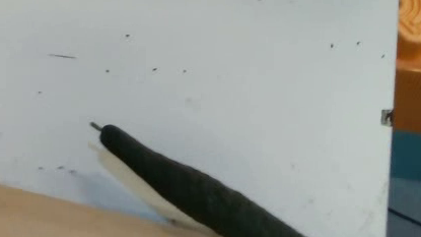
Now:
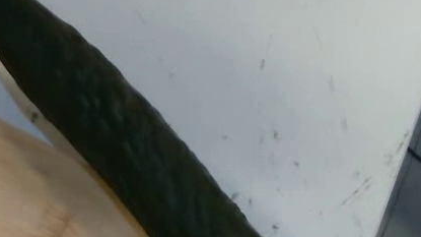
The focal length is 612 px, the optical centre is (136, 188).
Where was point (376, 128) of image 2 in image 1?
[368, 185]
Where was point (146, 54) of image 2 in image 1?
[226, 174]
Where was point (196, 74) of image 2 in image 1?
[257, 179]
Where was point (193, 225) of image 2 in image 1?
out of view
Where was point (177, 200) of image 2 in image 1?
[269, 235]
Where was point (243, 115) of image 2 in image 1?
[290, 194]
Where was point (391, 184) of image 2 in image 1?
[385, 213]
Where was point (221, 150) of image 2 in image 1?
[283, 215]
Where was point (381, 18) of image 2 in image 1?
[352, 127]
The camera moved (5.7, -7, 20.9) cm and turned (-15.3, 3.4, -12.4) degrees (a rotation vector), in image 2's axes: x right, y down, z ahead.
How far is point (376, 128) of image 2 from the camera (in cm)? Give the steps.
Match in image 1: (368, 185)
Lens distortion: small
Without the rotation = (368, 185) rotated by (15.3, -3.4, 12.4) degrees = (346, 68)
Disparity in y = 68 − 128 = -60 px
Pixels from centre = 68 − 188 = -120 px
Depth = (focal length × move down − pixels from centre × move ahead) ÷ disparity = (612 × (-7) − (-120) × 20.9) ÷ (-60) = (-4284 − (-2508)) ÷ (-60) = -1776 ÷ (-60) = 29.6 cm
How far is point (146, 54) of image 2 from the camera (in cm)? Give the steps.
Match in image 1: (226, 174)
Lens distortion: small
Without the rotation = (226, 174) rotated by (15.3, -3.4, 12.4) degrees = (211, 24)
Disparity in x = 211 − 146 = 65 px
Pixels from centre = 211 − 136 = 75 px
Depth = (focal length × move right − pixels from centre × move ahead) ÷ disparity = (612 × 5.7 − 75 × 20.9) ÷ 65 = (3488.4 − 1567.5) ÷ 65 = 1920.9 ÷ 65 = 29.6 cm
